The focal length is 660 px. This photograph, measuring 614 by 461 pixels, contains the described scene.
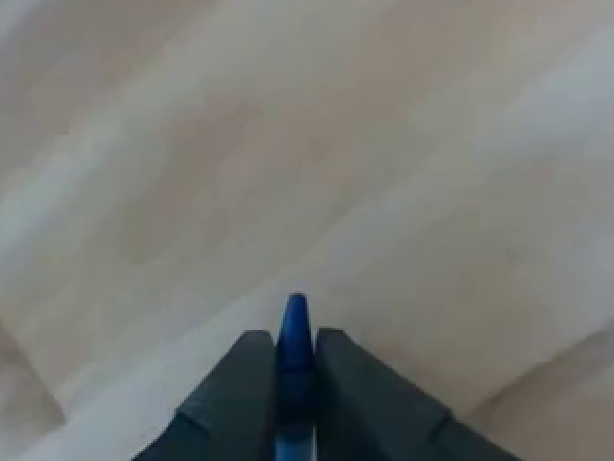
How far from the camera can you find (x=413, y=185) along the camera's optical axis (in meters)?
0.107

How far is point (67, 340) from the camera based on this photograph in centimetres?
12.1

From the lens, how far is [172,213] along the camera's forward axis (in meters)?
0.115

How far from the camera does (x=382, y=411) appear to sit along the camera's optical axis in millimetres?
77

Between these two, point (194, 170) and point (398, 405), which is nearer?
point (398, 405)

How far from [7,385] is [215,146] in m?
0.064

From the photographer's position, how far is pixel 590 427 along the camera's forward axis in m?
0.106

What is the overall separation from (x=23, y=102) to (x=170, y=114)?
3.0 centimetres

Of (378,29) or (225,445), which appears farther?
(378,29)

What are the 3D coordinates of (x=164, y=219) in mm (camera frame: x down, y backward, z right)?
(-2, -116, -26)

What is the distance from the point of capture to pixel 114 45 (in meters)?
0.114

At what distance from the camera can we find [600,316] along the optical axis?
0.104m

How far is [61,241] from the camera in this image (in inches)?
4.71

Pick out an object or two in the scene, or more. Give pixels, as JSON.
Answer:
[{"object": "blue crayon", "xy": [289, 453]}]

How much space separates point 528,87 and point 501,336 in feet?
0.127

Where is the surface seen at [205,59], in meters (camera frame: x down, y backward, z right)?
(-0.029, -0.112, -0.018)

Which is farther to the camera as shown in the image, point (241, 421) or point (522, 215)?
point (522, 215)
